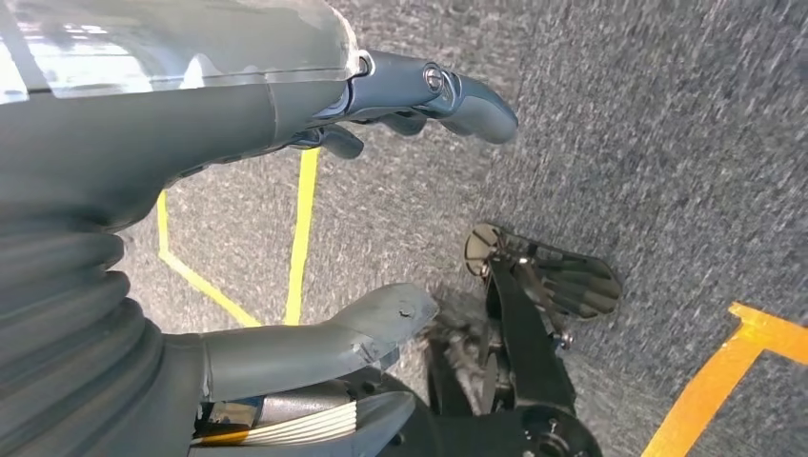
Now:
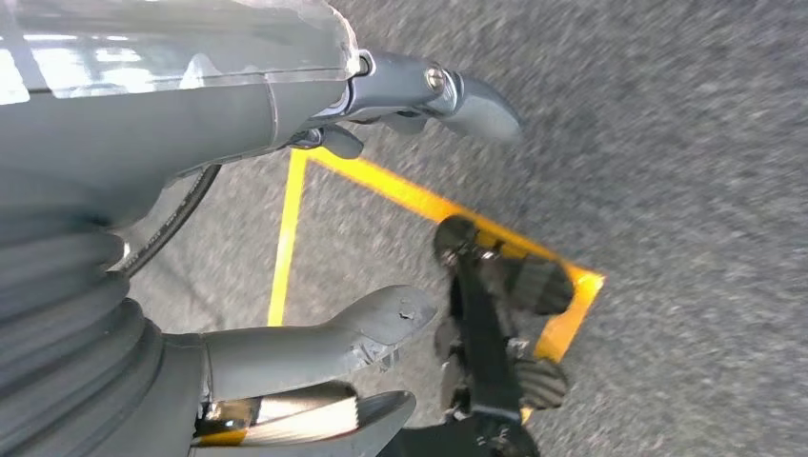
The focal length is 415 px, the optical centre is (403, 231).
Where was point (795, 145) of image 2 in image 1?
[758, 29]
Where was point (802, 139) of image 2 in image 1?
[764, 21]
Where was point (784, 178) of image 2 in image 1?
[751, 64]
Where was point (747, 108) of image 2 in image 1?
[707, 0]
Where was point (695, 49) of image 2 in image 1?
out of view
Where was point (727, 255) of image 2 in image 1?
[706, 153]
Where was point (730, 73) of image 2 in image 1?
out of view
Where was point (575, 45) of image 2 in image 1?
out of view
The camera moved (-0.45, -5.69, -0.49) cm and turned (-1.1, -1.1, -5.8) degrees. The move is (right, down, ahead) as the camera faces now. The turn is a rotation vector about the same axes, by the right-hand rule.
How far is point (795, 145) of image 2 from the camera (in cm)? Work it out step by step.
Match in image 1: (758, 29)
Lens distortion: small
Without the rotation = (758, 29) rotated by (1.1, 1.1, 5.8) degrees = (795, 54)
Parallax in y = 54 − 145 = -91 px
Pixels from centre = 54 − 231 = -177 px
Depth = (focal length × move down − pixels from centre × move ahead) / parallax = (415 × (-5.69) − (-177) × (-0.49)) / (-91) = (-2361.35 − 86.73) / (-91) = -2448.08 / (-91) = 26.9 cm
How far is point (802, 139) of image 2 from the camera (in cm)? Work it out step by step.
Match in image 1: (764, 21)
Lens distortion: small
Without the rotation = (764, 21) rotated by (1.1, 1.1, 5.8) degrees = (802, 46)
Parallax in y = 46 − 139 = -93 px
Pixels from centre = 46 − 231 = -185 px
Depth = (focal length × move down − pixels from centre × move ahead) / parallax = (415 × (-5.69) − (-185) × (-0.49)) / (-93) = (-2361.35 − 90.65) / (-93) = -2452 / (-93) = 26.4 cm
